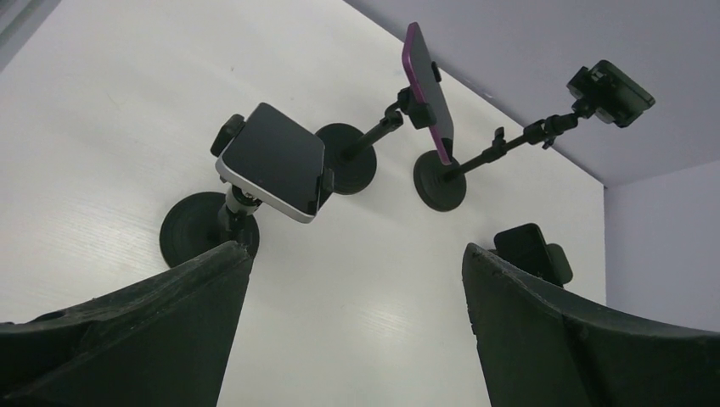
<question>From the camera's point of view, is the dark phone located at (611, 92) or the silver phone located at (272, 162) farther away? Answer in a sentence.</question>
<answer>Comparing the dark phone located at (611, 92) and the silver phone located at (272, 162), the more distant object is the dark phone.</answer>
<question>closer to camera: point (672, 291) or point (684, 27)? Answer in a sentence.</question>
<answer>Measured from the camera, the closer of point (672, 291) and point (684, 27) is point (684, 27).</answer>
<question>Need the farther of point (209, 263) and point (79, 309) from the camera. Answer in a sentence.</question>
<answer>Checking point (209, 263) against point (79, 309), the farther from the camera turns out to be point (209, 263).</answer>
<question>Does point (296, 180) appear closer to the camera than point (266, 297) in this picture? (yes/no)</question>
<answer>Yes.</answer>
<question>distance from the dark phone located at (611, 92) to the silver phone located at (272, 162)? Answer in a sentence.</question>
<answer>From the dark phone located at (611, 92) to the silver phone located at (272, 162) it is 0.387 metres.</answer>
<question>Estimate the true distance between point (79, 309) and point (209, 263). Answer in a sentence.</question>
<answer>As the crow flies, point (79, 309) to point (209, 263) is 0.038 metres.</answer>
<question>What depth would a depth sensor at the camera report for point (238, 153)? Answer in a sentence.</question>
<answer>The estimated depth of point (238, 153) from the camera is 0.242 metres.</answer>
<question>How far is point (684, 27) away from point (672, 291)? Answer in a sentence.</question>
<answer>The distance separating point (684, 27) and point (672, 291) is roughly 0.528 metres.</answer>
